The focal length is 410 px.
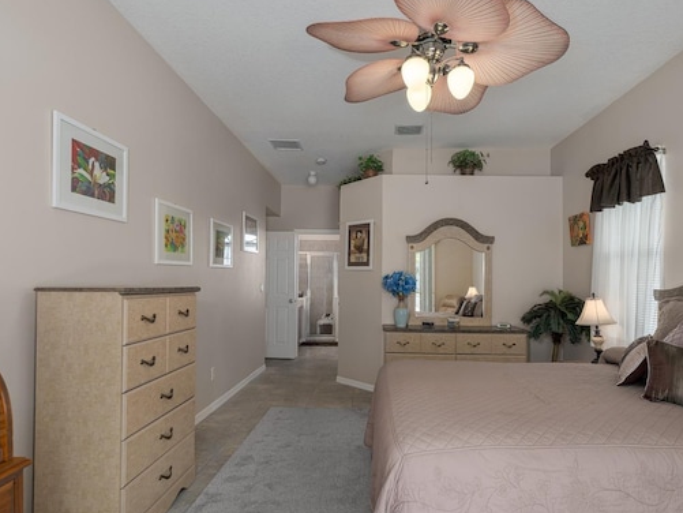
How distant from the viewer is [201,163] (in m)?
3.82

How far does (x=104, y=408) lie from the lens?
185 cm

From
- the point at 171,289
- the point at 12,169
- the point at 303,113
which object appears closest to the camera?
the point at 12,169

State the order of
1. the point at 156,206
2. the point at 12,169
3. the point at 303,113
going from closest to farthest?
the point at 12,169 → the point at 156,206 → the point at 303,113

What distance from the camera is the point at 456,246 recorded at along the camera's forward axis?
184 inches

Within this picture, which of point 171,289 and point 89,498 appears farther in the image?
point 171,289

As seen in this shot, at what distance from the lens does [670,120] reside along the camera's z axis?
2.89 metres

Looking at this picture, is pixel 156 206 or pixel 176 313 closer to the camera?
pixel 176 313

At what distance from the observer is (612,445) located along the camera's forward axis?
1.41m

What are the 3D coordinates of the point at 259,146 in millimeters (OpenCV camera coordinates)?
(-969, -1310, 5042)

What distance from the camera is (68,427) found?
1865mm

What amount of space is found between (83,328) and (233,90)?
2449 millimetres

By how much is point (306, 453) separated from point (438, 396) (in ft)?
4.89

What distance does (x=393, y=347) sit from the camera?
14.0ft

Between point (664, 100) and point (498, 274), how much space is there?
223 centimetres

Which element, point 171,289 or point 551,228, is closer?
point 171,289

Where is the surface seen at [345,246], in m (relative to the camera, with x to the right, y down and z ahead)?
(0.06, -0.12, 5.17)

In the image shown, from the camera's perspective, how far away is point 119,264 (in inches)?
102

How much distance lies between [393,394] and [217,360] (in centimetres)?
260

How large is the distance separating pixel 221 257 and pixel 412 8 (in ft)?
10.4

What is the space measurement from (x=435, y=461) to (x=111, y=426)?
1405mm

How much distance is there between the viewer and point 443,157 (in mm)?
5055

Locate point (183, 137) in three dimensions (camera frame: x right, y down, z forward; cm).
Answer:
(-128, -97, 345)
